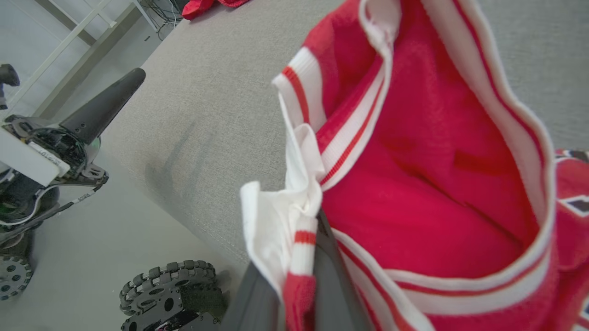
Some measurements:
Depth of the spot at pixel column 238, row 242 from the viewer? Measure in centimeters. 21.4 cm.
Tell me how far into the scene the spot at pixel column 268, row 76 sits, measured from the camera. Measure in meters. 0.281 m.
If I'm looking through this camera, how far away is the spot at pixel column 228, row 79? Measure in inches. 12.5 in.
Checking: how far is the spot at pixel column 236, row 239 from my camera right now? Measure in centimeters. 21.8 cm.
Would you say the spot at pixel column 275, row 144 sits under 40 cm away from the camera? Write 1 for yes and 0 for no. 1
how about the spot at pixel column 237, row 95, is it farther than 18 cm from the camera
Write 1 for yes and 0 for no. 1
